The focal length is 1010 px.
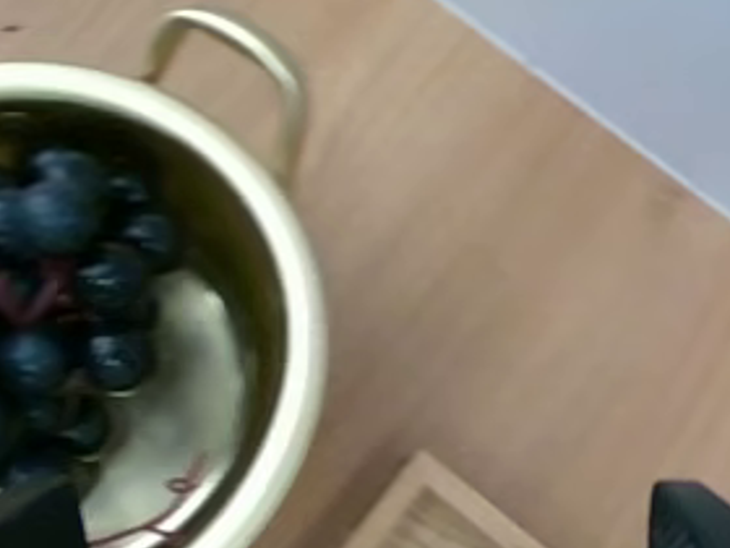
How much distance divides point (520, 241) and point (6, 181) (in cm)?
17.7

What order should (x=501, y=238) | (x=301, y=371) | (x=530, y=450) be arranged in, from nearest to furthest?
1. (x=301, y=371)
2. (x=530, y=450)
3. (x=501, y=238)

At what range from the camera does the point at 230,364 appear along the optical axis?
1.139 ft

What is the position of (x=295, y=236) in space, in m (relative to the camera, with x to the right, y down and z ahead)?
(-0.019, -0.011, 0.288)

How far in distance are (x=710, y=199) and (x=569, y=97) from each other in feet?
0.223

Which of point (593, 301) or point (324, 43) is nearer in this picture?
point (593, 301)

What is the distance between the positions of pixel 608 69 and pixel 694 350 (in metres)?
0.109

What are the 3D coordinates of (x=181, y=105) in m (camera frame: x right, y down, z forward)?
(-0.052, -0.048, 0.296)

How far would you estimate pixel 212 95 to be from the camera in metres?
0.383

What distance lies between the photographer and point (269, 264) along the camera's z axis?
29.0cm

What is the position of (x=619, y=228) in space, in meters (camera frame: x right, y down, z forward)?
(0.097, -0.017, 0.377)

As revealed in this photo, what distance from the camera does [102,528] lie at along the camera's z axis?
1.092 ft

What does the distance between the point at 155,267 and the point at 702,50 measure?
0.184m

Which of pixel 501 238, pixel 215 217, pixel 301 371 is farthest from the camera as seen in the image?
pixel 501 238

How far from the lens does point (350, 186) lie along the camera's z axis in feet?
1.235

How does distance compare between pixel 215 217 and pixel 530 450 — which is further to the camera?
pixel 530 450

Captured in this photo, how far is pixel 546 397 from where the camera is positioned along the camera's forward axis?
0.356m

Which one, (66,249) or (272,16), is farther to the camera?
(272,16)

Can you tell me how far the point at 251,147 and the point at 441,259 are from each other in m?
0.081

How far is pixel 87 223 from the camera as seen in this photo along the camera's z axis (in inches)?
11.10

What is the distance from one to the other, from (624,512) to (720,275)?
98 mm

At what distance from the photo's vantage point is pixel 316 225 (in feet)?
1.217

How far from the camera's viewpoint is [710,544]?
94 mm
